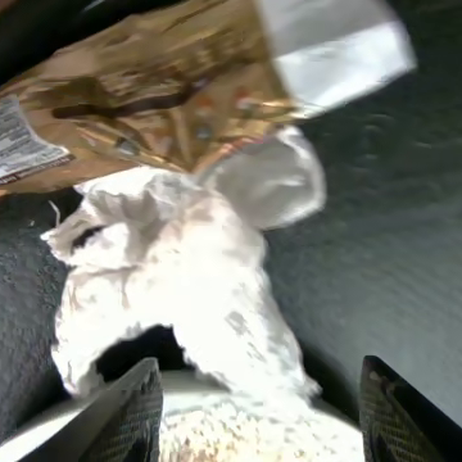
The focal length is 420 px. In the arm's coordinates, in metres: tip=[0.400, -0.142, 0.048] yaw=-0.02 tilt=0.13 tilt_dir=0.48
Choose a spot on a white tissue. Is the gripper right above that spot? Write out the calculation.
White tissue: at (167, 271)
Going straight down, the gripper lands at: (250, 311)
Error right in the picture ≈ -0.023 m
Error up in the picture ≈ 0.014 m
Picture right, in the arm's axes = (cos(yaw), sin(yaw)) = (cos(-0.02), sin(-0.02)) = (1.000, -0.020)
Picture up, in the arm's axes = (-sin(yaw), cos(yaw)) = (0.020, 1.000)
Move = error right × picture right + error up × picture up = -0.023 × (1.000, -0.020) + 0.014 × (0.020, 1.000) = (-0.023, 0.014) m
Goal = tip + move = (0.400, -0.142) + (-0.023, 0.014) = (0.377, -0.128) m
Distance to move = √((-0.023)² + 0.014²) = 0.027 m
Lined up (within 0.02 m)? 0.027 ≥ 0.02, so no
